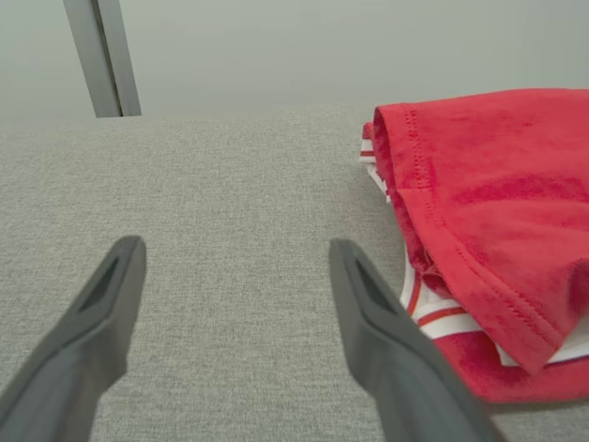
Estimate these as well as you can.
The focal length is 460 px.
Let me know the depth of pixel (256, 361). 20.5 cm
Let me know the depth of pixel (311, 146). 36.2 cm
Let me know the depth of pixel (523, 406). 19.7 cm
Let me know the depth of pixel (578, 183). 23.0 cm
